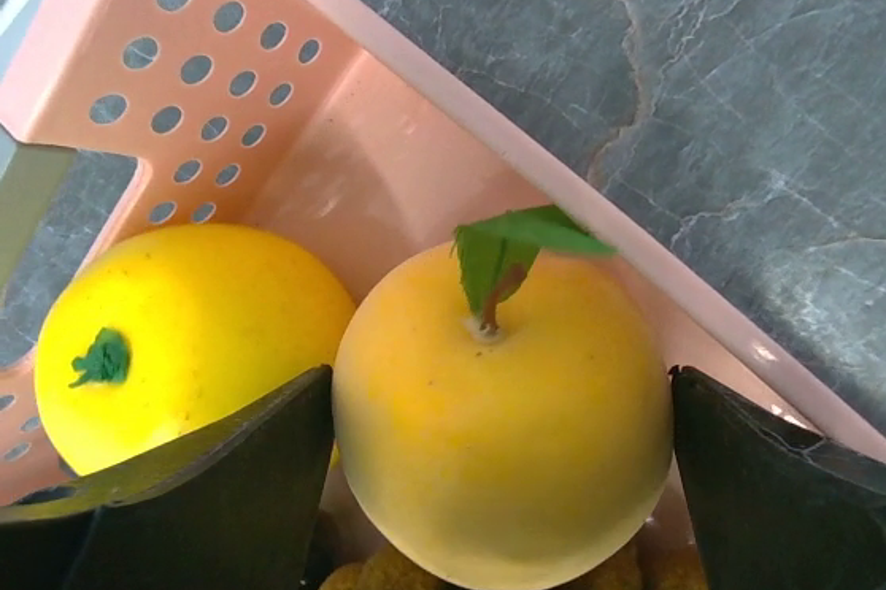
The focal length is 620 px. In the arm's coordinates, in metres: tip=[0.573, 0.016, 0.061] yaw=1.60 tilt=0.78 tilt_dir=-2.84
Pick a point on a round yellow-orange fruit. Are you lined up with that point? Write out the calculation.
Round yellow-orange fruit: at (505, 457)
Spot straight below the gripper: (500, 374)
Gap right in the image ≈ 0.011 m
Gap up in the image ≈ -0.005 m
Image right, in the arm's axes = (cos(yaw), sin(yaw)) = (cos(1.60), sin(1.60)) = (-0.029, 1.000)
Image up, in the arm's axes = (-sin(yaw), cos(yaw)) = (-1.000, -0.029)
Move = gap right × image right + gap up × image up = 0.011 × (-0.029, 1.000) + (-0.005) × (-1.000, -0.029) = (0.005, 0.011) m
Target = tip + move = (0.573, 0.016) + (0.005, 0.011) = (0.578, 0.027) m
Length of the move = √(0.005² + 0.011²) = 0.012 m
Lined up (within 0.02 m)? 0.012 < 0.02, so yes
